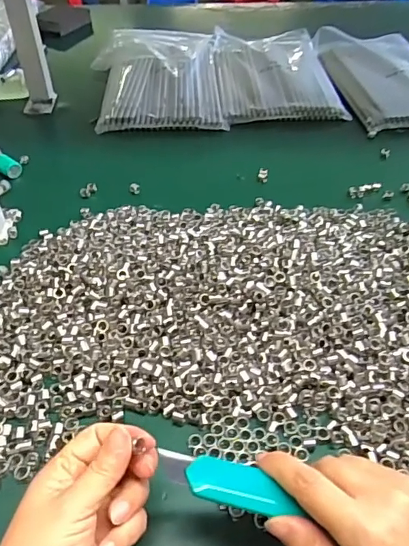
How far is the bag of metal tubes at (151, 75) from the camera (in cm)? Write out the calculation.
Edges: (95, 125), (229, 124)
True size ≈ 21.5 cm
Apparent size = √((229 - 95)² + (125 - 124)²) = 134 px
Focal length ≈ 490 px
Distance = focal length × true size / apparent size = 490 × 21.5 / 134 = 78.6 cm
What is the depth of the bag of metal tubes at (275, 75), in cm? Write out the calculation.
Edges: (223, 112), (349, 112)
True size ≈ 21.0 cm
Apparent size = 349 - 223 = 126 px
Distance = focal length × true size / apparent size = 490 × 21.0 / 126 = 81.7 cm
